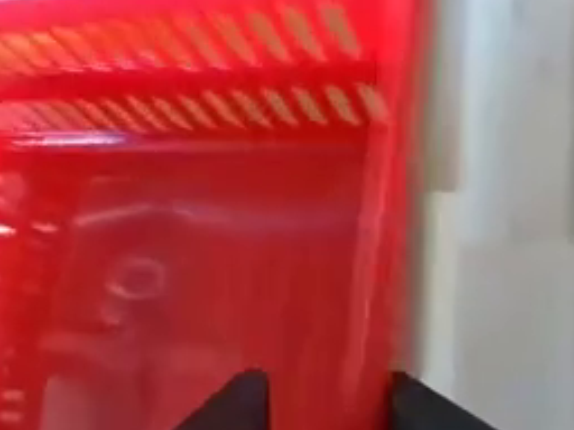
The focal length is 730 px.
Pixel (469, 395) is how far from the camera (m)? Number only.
0.28
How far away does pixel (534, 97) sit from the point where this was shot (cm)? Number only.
31
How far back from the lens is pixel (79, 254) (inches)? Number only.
8
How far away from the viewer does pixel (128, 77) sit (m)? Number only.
0.17
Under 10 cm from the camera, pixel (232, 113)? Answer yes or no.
no
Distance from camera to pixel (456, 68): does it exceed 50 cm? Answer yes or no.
no
